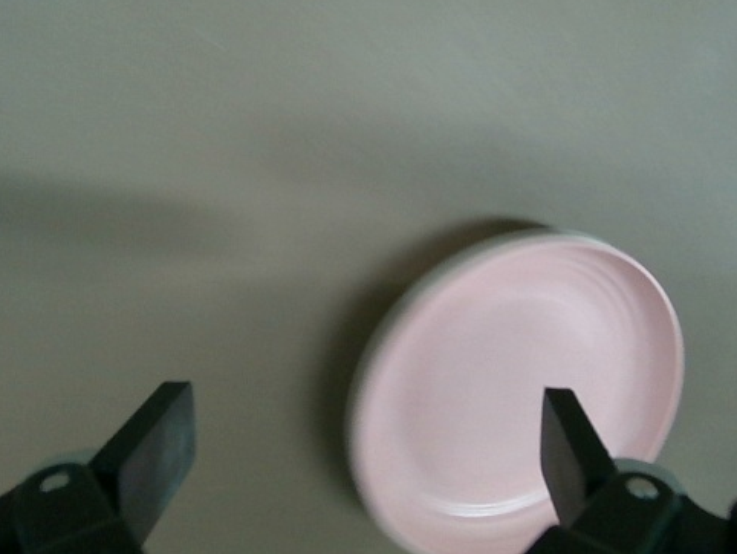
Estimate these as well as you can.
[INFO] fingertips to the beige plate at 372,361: 126 mm
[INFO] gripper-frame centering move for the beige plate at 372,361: left 6 mm, down 30 mm
